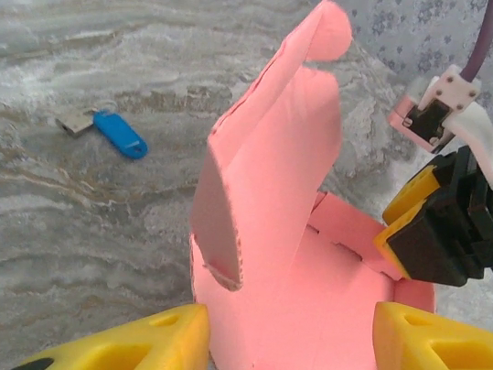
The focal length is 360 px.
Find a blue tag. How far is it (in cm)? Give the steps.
Pixel: (111, 124)
Opposite edges: (98, 111), (142, 156)
Size in the image = √((142 - 98)² + (156 - 111)²) = 63 px
Actual size ≈ 4.9 cm
Depth = focal length · actual size / size in the image = 360 · 4.9 / 63 = 28.0 cm
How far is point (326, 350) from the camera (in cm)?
24.7
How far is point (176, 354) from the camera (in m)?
0.069
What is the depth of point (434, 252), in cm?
23.4
